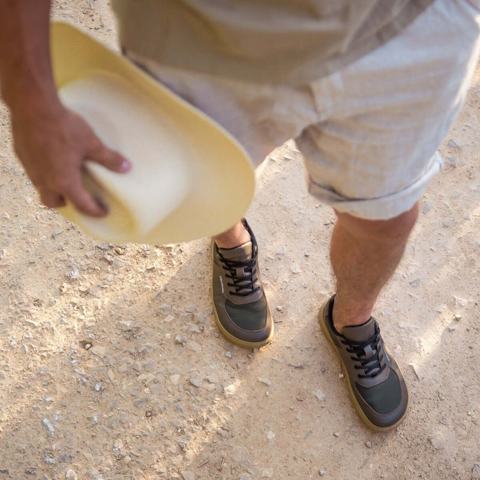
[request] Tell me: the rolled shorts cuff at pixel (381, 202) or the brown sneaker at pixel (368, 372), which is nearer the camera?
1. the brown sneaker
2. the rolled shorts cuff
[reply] 2. the rolled shorts cuff
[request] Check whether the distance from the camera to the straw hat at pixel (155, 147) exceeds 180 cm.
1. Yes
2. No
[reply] 2. No
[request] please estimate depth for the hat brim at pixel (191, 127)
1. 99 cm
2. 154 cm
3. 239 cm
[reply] 1. 99 cm
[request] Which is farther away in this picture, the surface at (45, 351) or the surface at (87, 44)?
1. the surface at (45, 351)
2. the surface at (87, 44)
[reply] 1. the surface at (45, 351)
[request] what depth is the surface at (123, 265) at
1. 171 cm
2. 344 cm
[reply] 1. 171 cm
